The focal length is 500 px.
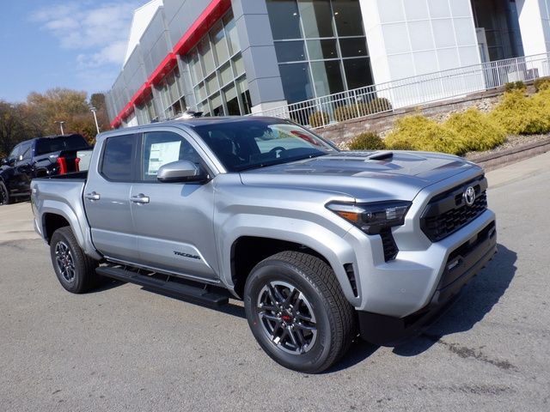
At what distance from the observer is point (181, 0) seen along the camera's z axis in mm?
23156

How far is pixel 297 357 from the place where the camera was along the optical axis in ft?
11.0

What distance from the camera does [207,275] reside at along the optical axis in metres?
3.94

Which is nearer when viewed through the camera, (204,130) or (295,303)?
(295,303)

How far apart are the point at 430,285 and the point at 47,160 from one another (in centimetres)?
1418

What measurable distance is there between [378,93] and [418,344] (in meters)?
14.8

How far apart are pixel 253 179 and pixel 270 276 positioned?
716mm

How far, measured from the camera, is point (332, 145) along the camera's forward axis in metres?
5.01

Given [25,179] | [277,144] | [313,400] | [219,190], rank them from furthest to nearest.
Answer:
[25,179], [277,144], [219,190], [313,400]

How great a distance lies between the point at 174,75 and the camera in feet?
96.0

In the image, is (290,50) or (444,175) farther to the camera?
(290,50)

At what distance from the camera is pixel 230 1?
18.9 metres

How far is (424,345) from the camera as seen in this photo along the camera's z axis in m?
3.53

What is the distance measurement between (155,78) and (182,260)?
97.6 feet

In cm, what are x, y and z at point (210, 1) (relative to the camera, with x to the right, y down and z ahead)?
(-257, -822, 2003)

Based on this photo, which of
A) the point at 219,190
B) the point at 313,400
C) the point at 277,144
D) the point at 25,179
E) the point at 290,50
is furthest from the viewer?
the point at 290,50

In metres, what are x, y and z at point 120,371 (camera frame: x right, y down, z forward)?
(-1.15, 1.23, 3.72)

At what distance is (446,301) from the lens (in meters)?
3.18

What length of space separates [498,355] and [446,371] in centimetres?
38

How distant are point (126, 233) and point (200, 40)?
20708 millimetres

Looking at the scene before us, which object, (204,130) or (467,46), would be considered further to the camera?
(467,46)

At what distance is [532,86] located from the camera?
16719mm

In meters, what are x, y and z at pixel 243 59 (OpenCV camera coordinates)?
(-1.19, -5.57, 18.97)
